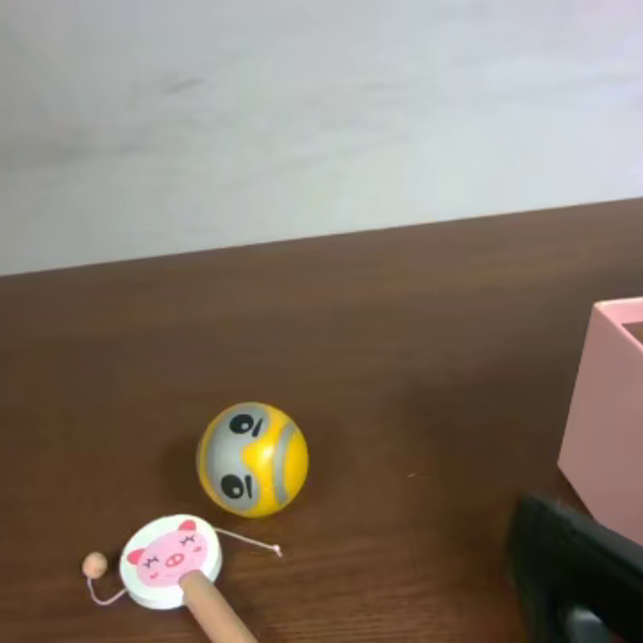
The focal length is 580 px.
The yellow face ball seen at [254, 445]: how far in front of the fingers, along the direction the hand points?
6.2 in along the approach axis.

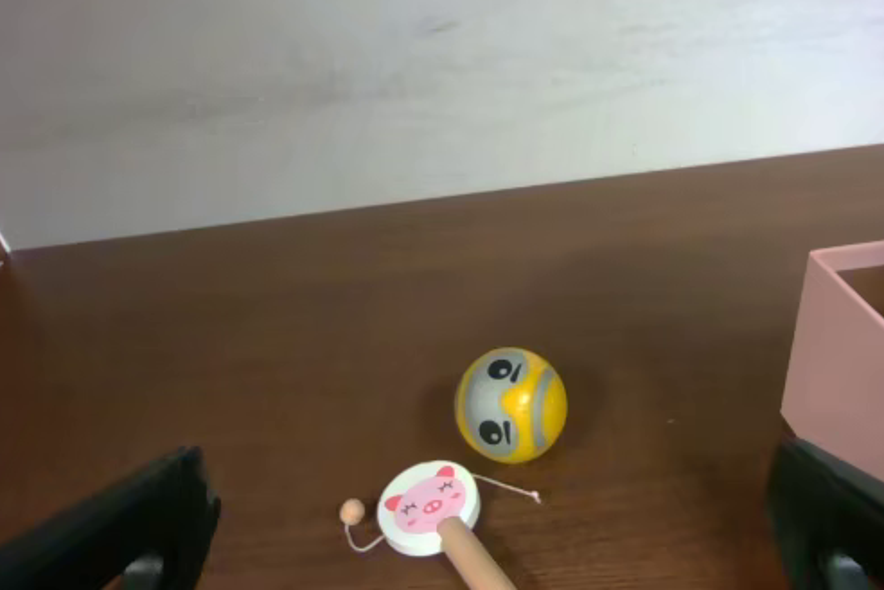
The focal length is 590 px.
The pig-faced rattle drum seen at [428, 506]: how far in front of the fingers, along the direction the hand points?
5.2 in along the approach axis.

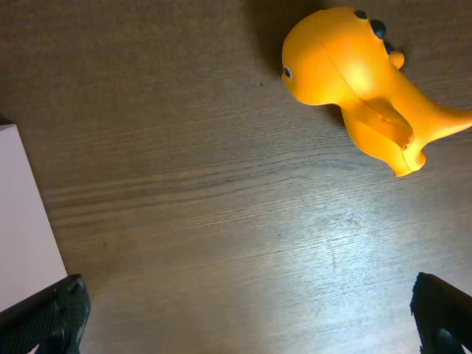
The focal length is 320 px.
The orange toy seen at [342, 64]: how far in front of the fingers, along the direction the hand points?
5.4 in along the approach axis.

